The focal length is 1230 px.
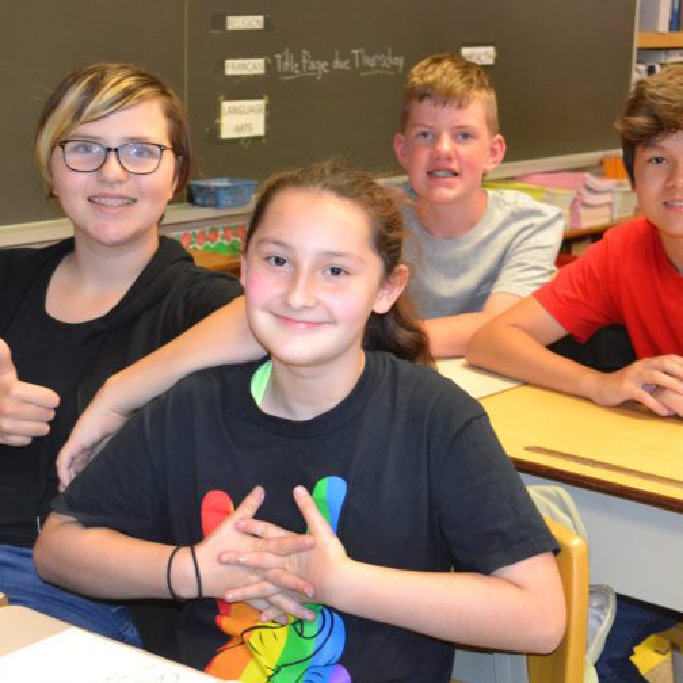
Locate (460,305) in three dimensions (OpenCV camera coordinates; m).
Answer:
(0.27, -0.08, 2.80)

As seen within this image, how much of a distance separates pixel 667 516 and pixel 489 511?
0.49m

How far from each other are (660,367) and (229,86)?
218cm

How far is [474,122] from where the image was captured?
2.85m

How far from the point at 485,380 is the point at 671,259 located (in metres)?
0.42

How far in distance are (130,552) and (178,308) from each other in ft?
1.65

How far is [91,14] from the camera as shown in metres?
3.39

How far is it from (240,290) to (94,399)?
29cm

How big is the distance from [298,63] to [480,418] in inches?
113

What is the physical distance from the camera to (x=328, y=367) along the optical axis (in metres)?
1.53

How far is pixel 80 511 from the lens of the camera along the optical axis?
5.05ft

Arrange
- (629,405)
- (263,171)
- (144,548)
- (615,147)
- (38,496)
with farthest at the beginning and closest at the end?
1. (615,147)
2. (263,171)
3. (629,405)
4. (38,496)
5. (144,548)

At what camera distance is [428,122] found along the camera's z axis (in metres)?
2.86

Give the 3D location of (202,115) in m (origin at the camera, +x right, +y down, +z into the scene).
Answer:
(-0.43, -0.70, 3.84)

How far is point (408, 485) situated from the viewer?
4.83 ft

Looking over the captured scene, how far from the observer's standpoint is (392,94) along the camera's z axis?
4.56m

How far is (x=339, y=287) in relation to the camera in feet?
4.96

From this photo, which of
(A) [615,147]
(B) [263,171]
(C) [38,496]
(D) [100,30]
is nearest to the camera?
(C) [38,496]

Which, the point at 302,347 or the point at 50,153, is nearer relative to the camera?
the point at 302,347

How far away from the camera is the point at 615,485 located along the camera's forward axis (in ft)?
5.86

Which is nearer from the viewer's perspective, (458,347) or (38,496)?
(38,496)

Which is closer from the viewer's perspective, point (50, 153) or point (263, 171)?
point (50, 153)

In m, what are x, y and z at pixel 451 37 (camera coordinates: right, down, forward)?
(0.43, -1.19, 4.83)
